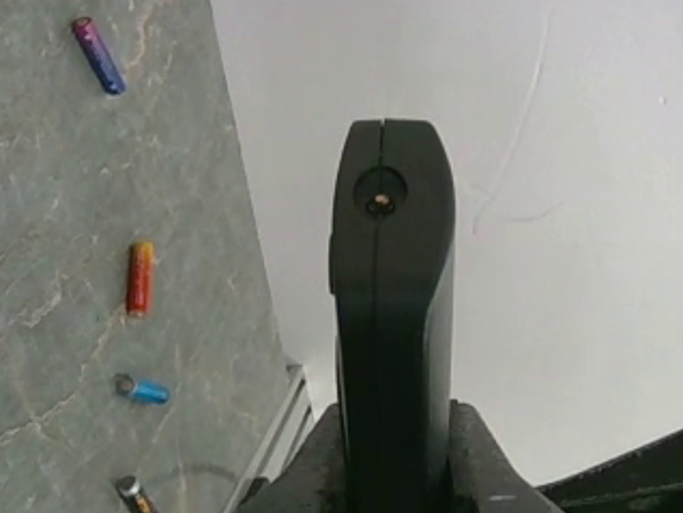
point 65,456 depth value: 366 mm
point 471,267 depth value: 772 mm
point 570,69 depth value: 725 mm
